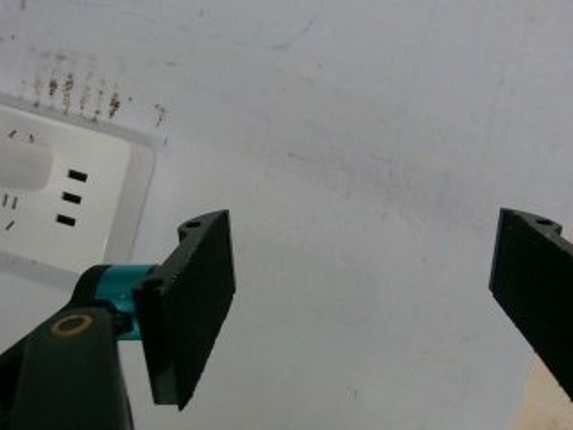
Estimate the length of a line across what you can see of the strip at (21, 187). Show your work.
Physical span ≈ 8.4 cm
Edge pixels: (3, 251), (41, 118)
Apparent span = √((41 - 3)² + (251 - 118)²) = 138 px
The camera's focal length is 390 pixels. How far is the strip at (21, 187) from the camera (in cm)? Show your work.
Distance = focal length · physical span / apparent span = 390 · 8.4 / 138 = 23.7 cm
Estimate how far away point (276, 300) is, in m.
0.254
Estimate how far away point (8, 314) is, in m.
0.267
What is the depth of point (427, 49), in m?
0.248
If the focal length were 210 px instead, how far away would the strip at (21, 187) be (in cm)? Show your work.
Distance = focal length · physical span / apparent span = 210 · 8.4 / 138 = 12.8 cm
